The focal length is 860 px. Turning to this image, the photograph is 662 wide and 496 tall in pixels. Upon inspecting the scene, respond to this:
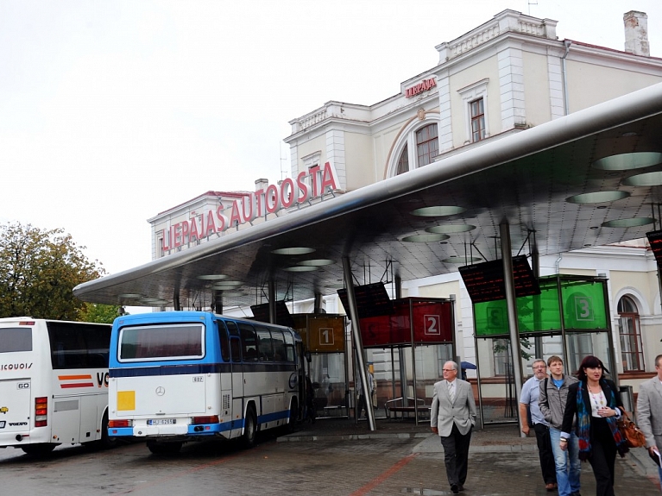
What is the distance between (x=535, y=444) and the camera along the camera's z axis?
613 inches

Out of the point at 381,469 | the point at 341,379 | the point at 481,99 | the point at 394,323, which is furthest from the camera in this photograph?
the point at 481,99

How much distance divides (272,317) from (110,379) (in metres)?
9.60

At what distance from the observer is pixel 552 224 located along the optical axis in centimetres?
1886

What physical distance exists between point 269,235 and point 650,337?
83.4 feet

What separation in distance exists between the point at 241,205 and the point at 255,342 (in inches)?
927

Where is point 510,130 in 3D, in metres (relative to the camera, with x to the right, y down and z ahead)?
(7.03, -4.59, 33.66)

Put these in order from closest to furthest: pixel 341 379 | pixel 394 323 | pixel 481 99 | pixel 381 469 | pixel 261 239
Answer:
pixel 381 469, pixel 261 239, pixel 394 323, pixel 341 379, pixel 481 99

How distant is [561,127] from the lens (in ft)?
37.2

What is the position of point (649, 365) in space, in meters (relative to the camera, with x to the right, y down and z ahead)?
(13.98, 5.15, 37.76)

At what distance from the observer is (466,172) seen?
42.6 ft

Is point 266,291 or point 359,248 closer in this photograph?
point 359,248

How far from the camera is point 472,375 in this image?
3382cm

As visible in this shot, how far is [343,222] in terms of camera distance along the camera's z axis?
55.6ft

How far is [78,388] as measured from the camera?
18.8 metres

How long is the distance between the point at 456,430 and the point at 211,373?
22.6 feet

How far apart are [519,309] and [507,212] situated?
316 centimetres

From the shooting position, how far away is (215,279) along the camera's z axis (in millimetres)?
26045

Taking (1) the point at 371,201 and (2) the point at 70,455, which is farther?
(2) the point at 70,455

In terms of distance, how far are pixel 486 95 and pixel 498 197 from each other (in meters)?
20.9

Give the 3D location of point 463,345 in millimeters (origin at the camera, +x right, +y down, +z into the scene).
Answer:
(5699, 4182, 36878)

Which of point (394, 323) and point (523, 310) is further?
point (394, 323)

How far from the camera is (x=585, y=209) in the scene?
17018mm
